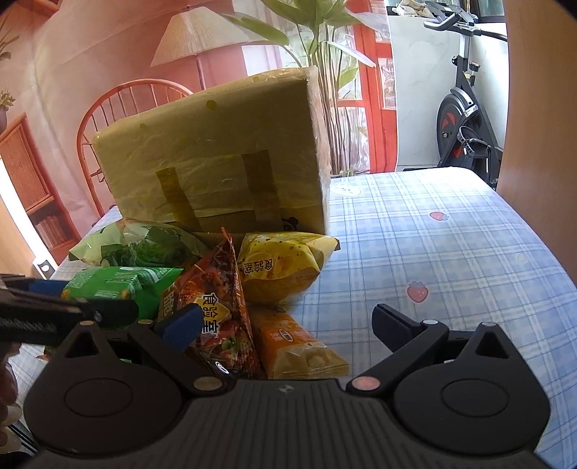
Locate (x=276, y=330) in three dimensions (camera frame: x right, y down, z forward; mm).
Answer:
(-7, 67, 194)

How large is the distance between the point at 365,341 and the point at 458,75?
1.311 metres

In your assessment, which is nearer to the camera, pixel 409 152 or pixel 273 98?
pixel 273 98

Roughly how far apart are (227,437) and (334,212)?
0.388 m

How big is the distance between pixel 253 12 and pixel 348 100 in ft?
1.049

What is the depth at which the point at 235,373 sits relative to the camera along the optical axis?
146mm

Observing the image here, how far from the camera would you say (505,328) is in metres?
0.192

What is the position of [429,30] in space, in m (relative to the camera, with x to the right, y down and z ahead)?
(0.808, -1.182, 0.996)

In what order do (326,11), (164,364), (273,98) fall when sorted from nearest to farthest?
(164,364)
(273,98)
(326,11)

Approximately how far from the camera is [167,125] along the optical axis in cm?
24.1

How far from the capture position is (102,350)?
0.060 meters

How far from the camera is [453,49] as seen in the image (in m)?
1.015

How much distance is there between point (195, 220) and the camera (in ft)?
1.036

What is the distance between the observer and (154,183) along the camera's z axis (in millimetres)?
291

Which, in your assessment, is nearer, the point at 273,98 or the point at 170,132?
the point at 273,98

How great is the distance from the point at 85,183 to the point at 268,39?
61.9cm

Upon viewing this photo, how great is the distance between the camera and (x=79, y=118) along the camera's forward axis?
489mm

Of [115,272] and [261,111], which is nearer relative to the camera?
[115,272]

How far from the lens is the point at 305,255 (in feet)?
0.710

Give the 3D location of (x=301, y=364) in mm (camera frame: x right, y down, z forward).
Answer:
(10, 79, 159)

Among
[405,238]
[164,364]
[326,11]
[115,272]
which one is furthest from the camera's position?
[326,11]

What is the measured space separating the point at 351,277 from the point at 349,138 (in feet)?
1.534

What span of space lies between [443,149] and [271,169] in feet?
4.481
